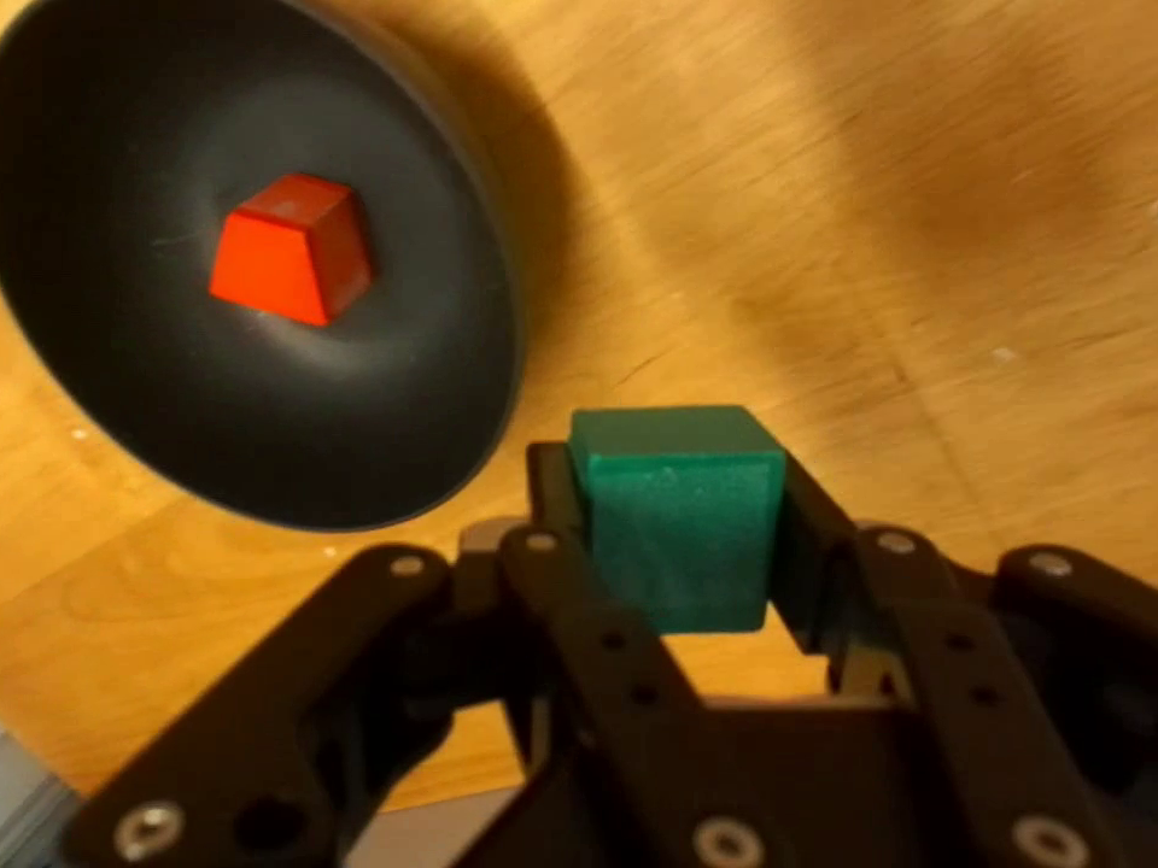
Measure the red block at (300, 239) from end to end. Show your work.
Real span ≈ 4.5 cm
Opposite edges: (279, 315), (318, 179)
Span in the image = √((318 - 279)² + (315 - 179)²) = 141 px
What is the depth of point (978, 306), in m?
0.257
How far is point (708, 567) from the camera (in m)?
0.148
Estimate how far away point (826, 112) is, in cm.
24.2
